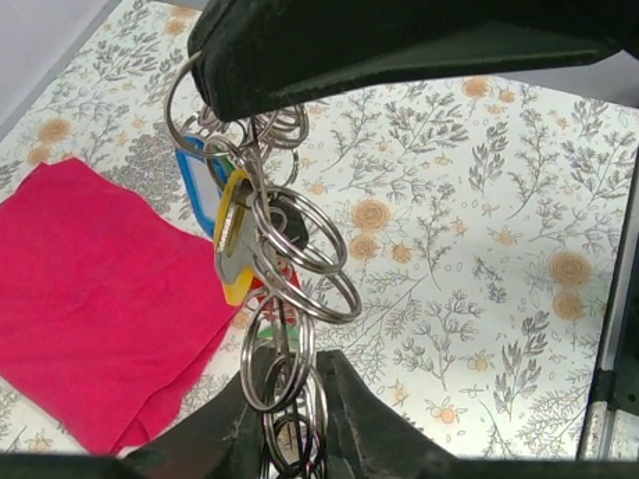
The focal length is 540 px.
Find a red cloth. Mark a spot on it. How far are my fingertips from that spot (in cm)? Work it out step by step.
Where the fingertips would meet: at (292, 361), depth ≈ 14.9 cm
Red cloth: at (67, 279), depth ≈ 53.8 cm
Ahead = object depth − fingertip depth = 53.8 − 14.9 = 38.9 cm
Right of the fingertips ≈ -23.5 cm
Down from the fingertips ≈ -3.2 cm
Total distance = √(ahead² + right² + down²) = √(38.9² + (-23.5)² + (-3.2)²) = 45.6 cm
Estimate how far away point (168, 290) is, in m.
0.521
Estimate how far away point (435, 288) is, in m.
0.524
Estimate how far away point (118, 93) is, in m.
0.679
